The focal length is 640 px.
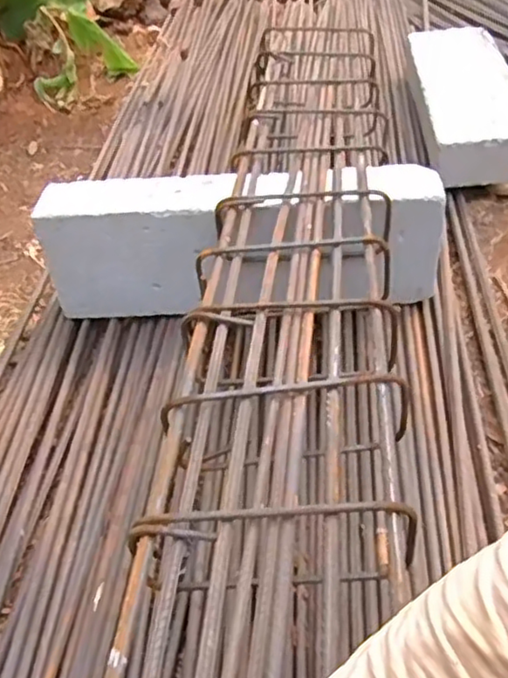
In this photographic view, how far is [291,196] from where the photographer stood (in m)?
0.91

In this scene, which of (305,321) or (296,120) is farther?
(296,120)

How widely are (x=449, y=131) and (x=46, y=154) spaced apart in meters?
0.97

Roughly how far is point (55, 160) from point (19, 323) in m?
0.61

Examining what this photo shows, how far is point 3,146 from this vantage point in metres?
1.63

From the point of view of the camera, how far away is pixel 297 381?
634 millimetres

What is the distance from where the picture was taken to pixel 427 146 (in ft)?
4.67

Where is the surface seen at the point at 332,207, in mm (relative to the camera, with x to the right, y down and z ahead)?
(109, -181, 886)

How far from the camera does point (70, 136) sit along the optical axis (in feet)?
5.47

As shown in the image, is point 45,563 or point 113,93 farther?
point 113,93

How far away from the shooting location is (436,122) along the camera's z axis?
4.264 ft

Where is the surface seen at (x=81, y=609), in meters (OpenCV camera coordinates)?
(-0.193, 0.302, 0.720)

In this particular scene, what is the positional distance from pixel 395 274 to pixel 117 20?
5.230 feet

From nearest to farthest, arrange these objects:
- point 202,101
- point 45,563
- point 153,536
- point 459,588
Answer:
point 459,588, point 153,536, point 45,563, point 202,101

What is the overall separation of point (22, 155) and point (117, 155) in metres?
0.25

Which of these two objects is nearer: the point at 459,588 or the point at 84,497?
the point at 459,588

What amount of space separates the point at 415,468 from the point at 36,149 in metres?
1.27

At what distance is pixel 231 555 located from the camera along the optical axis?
0.51 m

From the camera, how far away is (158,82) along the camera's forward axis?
181.7 centimetres

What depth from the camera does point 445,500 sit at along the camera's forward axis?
30.45 inches

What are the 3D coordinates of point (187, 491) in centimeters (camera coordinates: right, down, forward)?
(-5.9, 13.5, 56.8)

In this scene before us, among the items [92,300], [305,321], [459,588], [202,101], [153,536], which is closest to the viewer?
[459,588]

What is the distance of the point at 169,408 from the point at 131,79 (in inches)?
58.33
